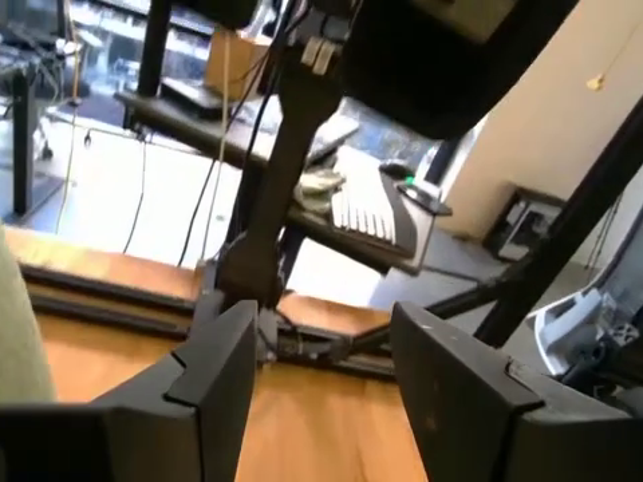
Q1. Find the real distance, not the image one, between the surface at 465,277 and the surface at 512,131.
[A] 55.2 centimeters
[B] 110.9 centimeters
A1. B

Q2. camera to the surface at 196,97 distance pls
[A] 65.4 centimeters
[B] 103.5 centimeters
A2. B

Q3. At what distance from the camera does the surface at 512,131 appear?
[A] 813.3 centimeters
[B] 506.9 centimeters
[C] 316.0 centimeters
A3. C

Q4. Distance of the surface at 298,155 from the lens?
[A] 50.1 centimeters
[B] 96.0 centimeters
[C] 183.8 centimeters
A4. A

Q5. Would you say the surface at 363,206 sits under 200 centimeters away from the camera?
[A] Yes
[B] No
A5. A

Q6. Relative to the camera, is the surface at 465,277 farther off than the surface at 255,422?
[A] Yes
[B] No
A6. A

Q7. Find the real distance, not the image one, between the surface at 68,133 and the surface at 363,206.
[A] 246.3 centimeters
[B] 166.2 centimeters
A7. A

